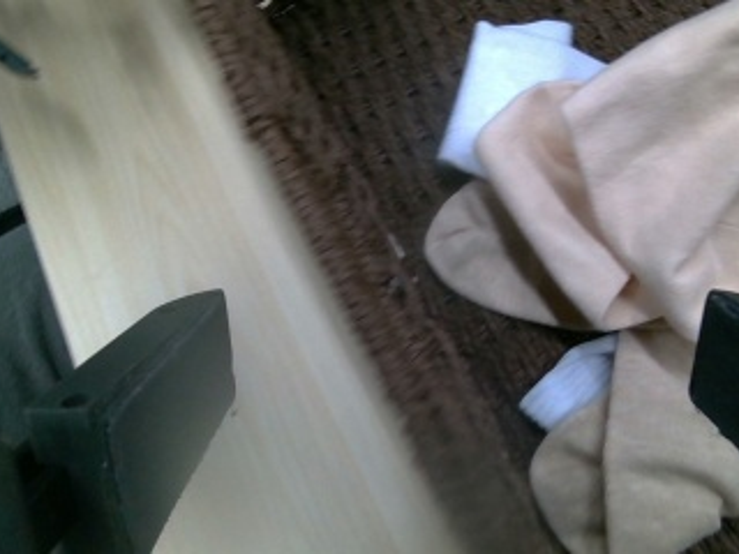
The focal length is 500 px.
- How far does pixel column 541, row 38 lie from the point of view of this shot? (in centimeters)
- Around 23.2 centimeters.
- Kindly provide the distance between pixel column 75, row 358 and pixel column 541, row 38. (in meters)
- Around 0.280 meters.
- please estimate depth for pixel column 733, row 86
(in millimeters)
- Around 151 millimeters.
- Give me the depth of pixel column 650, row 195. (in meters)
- Around 0.170 meters.
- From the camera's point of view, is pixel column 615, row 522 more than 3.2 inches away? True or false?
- True.
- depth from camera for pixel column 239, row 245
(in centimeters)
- Around 26.0 centimeters.
